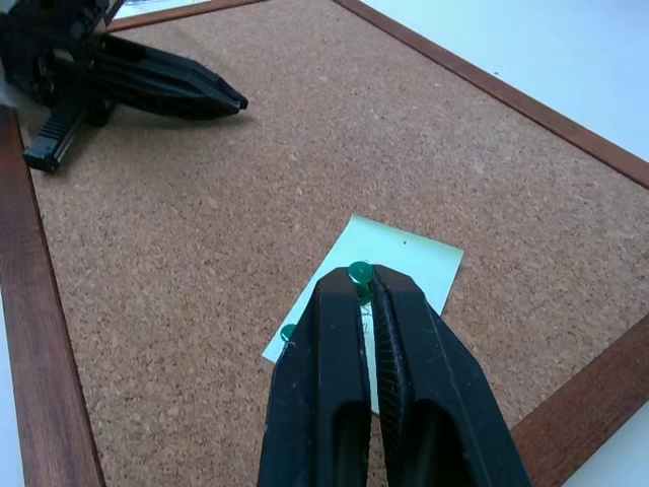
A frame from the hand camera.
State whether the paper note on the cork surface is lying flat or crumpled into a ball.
Lying flat.
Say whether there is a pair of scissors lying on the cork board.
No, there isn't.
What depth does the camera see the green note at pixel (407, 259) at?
~17 centimetres
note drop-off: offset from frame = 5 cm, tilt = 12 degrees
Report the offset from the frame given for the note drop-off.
The offset from the frame is 5 cm.
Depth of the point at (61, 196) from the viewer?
~19 centimetres
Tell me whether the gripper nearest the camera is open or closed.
Closed, on a green pushpin.
